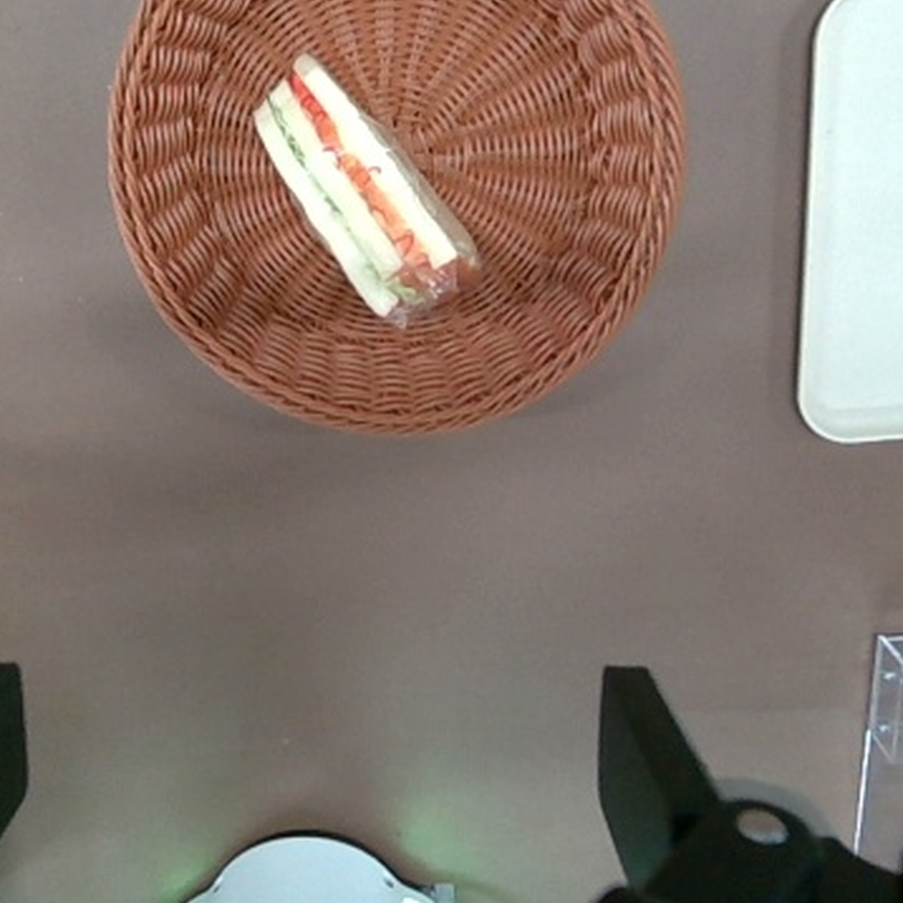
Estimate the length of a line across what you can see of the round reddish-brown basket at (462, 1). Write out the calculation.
Actual span ~ 28.8 cm
Edge pixels: (112, 142), (682, 142)
Span in pixels = 682 - 112 = 570 px
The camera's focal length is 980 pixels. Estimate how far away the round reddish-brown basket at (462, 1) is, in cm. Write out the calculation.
Depth = focal length * actual span / span in pixels = 980 * 28.8 / 570 = 49.5 cm
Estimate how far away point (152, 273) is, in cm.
52.0
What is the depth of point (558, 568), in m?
0.63
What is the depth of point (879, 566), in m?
0.63
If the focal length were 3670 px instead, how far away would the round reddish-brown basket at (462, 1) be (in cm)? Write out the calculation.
Depth = focal length * actual span / span in pixels = 3670 * 28.8 / 570 = 185.4 cm
